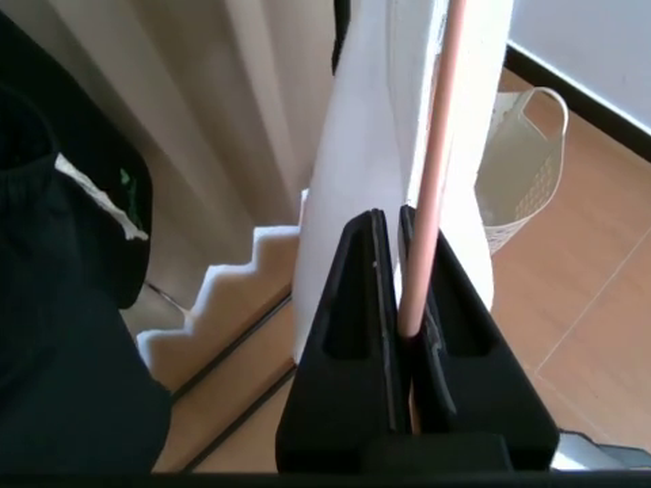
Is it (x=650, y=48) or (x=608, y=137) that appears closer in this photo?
(x=650, y=48)

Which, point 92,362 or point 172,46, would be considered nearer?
point 92,362

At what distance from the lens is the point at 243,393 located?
1201 mm

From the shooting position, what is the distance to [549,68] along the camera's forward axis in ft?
4.557

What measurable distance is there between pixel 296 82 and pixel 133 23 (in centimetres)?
42.5

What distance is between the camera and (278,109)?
98.3cm

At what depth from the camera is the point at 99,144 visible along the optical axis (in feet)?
1.976

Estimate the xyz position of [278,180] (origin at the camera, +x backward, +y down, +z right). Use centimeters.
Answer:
(-111.9, -16.0, -11.4)

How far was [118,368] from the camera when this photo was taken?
18.47 inches

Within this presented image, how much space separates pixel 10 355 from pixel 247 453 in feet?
3.129

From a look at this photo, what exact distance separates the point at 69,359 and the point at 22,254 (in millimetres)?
97

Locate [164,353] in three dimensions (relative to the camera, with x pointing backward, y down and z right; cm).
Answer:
(-126.8, 30.6, -44.7)

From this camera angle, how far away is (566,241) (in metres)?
1.281

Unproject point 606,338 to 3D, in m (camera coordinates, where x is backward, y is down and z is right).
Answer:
(-1.148, 0.260, 0.776)

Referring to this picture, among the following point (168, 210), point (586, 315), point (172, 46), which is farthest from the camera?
point (586, 315)

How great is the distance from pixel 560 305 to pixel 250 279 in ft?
2.971

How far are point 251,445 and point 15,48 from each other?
99.3 centimetres

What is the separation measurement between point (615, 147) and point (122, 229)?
1531 mm

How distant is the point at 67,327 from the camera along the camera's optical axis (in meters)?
0.360

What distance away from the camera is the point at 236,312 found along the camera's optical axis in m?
1.295

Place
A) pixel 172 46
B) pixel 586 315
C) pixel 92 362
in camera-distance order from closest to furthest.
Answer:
pixel 92 362 < pixel 172 46 < pixel 586 315

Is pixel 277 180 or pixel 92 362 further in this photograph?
pixel 277 180

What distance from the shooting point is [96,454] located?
407mm
